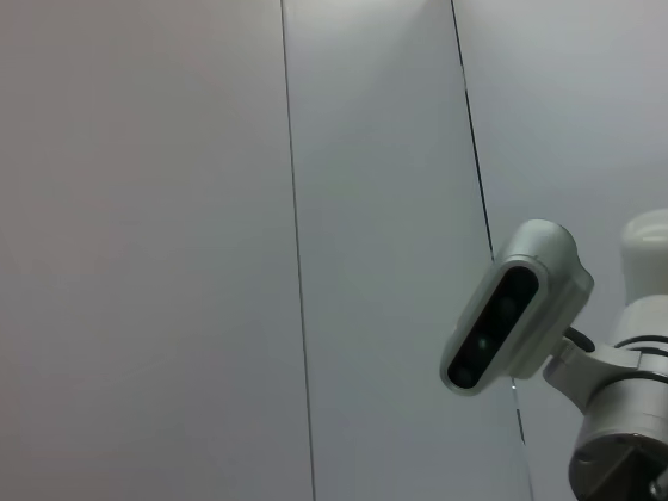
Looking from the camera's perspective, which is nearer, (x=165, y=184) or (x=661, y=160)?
(x=165, y=184)

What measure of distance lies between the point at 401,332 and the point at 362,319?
0.072m

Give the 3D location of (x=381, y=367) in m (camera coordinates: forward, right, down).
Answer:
(0.780, 0.051, 0.127)

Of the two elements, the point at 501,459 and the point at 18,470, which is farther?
the point at 501,459

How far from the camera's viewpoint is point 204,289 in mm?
614

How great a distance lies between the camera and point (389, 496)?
0.736 m

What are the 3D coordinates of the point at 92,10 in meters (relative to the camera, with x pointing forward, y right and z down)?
(0.598, -0.197, -0.196)

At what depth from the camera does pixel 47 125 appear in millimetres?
538

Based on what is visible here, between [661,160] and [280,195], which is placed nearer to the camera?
[280,195]

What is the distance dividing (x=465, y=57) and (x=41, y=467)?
0.813 meters

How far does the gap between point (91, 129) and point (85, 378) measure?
0.193 meters

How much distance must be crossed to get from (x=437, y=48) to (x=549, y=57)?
0.155 meters

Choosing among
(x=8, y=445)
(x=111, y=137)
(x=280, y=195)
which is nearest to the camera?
(x=8, y=445)

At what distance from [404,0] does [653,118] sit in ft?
1.182

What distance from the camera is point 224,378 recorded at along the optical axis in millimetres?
606

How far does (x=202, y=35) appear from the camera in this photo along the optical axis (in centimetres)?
69.0

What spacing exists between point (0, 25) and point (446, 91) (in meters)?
0.637

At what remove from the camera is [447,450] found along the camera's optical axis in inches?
32.96

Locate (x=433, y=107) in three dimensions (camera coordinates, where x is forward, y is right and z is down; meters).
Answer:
(0.985, 0.134, -0.193)

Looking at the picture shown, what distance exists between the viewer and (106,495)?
500 millimetres

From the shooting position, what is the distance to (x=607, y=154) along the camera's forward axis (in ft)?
3.019

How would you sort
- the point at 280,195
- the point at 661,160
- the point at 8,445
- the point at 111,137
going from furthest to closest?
the point at 661,160
the point at 280,195
the point at 111,137
the point at 8,445

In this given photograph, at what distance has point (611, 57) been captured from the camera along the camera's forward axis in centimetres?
92.6
